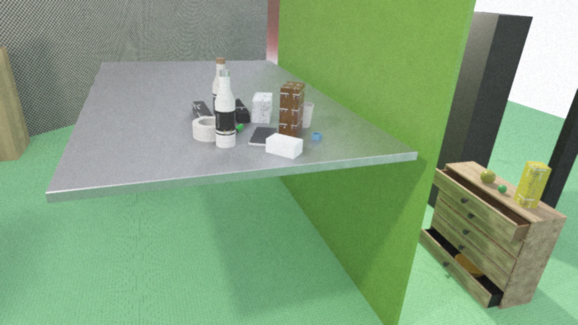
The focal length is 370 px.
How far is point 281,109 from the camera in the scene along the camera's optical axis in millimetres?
1224

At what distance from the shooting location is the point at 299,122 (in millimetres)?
1277

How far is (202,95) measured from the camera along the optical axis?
5.475ft

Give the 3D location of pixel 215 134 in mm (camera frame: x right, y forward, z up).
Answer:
(-233, 1182, 89)

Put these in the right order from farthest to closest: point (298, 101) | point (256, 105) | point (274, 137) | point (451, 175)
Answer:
point (451, 175) > point (256, 105) > point (298, 101) > point (274, 137)

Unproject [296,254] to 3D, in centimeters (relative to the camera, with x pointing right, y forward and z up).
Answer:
(4.0, 202.0, -49.6)

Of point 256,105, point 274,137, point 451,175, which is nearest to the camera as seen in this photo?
point 274,137

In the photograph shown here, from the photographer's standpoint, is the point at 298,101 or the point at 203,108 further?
the point at 203,108

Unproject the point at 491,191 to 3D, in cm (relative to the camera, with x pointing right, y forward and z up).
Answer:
(95.1, 175.9, -13.5)

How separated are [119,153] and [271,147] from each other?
438 millimetres

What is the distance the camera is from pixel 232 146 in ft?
3.805

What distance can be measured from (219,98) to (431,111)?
0.675m

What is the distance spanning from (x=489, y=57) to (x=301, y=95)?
1.334 meters

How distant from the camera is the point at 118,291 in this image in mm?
1714

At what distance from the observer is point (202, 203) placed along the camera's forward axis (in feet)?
7.996

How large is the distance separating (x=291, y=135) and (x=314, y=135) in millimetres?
76

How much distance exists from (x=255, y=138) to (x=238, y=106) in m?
0.262

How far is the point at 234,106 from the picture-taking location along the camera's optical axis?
3.669 feet

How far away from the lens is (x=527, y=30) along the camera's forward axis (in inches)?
79.60

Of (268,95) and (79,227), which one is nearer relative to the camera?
(268,95)

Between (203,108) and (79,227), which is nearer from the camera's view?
(203,108)

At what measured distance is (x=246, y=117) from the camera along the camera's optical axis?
1.358m

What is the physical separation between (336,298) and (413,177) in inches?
29.37
